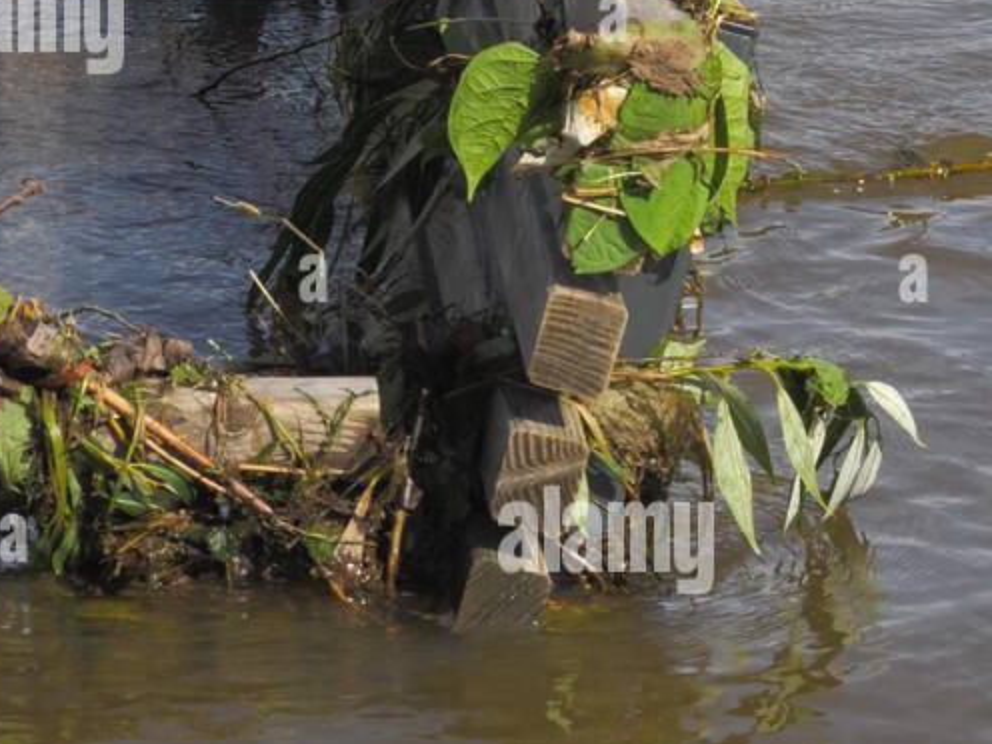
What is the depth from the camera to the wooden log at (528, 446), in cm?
1027.3
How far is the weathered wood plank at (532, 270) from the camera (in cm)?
1003.9
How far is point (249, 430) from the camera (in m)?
10.945
